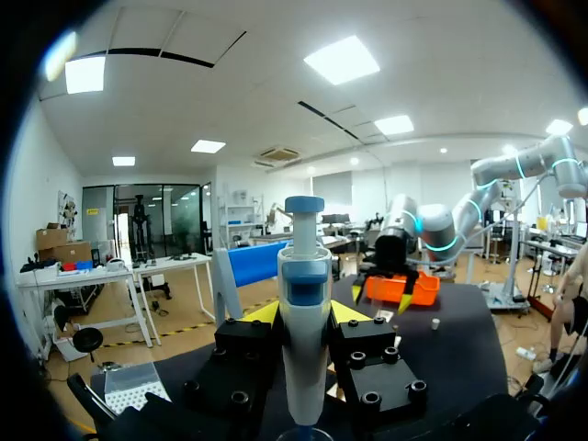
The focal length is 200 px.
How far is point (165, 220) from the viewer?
4565mm

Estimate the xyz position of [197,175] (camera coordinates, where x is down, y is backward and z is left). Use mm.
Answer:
(-1707, -5257, 3316)

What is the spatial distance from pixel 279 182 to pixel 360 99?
4.28 metres

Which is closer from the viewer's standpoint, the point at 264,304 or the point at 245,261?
the point at 245,261

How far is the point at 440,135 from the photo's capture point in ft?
9.21

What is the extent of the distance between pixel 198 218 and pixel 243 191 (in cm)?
190.2

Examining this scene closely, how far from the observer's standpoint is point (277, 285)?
305.0 cm

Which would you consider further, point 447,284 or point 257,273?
point 447,284

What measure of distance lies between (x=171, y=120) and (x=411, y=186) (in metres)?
5.56

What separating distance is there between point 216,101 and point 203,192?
4149 mm

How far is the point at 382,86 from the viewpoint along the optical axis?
5.769 feet

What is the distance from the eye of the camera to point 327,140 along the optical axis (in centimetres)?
365.0

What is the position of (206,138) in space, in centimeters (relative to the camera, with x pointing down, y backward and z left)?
(-168.1, -297.3, 178.6)

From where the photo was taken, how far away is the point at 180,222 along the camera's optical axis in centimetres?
493.5

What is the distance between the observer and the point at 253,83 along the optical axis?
1699mm

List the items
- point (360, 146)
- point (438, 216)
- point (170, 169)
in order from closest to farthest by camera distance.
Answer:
1. point (438, 216)
2. point (360, 146)
3. point (170, 169)

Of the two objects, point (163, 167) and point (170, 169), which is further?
point (170, 169)

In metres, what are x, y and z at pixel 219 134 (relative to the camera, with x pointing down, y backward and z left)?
(-1.687, -2.926, 1.496)

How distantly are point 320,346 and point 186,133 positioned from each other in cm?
364.5

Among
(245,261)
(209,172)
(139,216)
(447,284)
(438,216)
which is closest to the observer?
(245,261)

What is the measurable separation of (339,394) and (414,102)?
3.07 m

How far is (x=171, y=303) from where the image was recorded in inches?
83.18

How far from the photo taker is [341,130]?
3.14 meters
